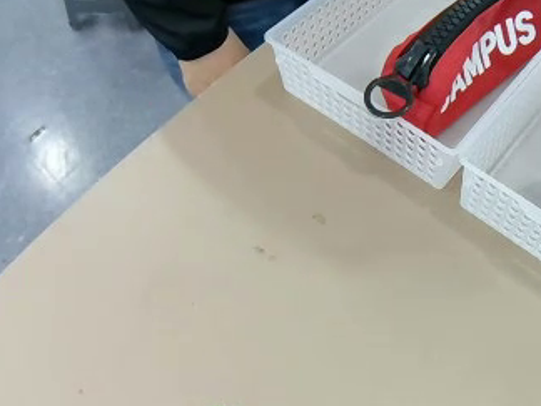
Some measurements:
Which one is more distant from the lens: the surface at (349,184) or the surface at (266,350)?
Answer: the surface at (349,184)
